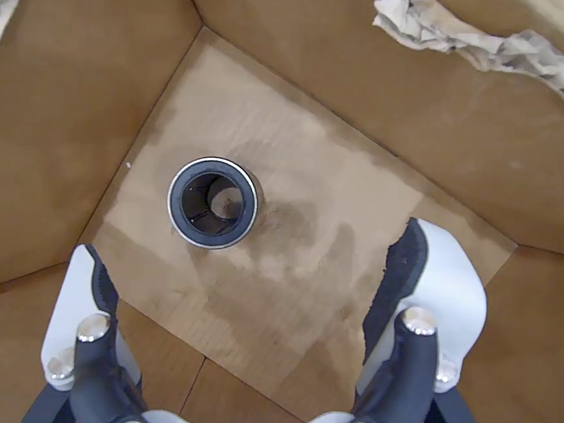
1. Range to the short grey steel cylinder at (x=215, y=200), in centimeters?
It's roughly 24.2 centimeters from the lens.
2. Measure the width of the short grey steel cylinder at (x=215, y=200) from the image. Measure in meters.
Something like 0.051 meters.
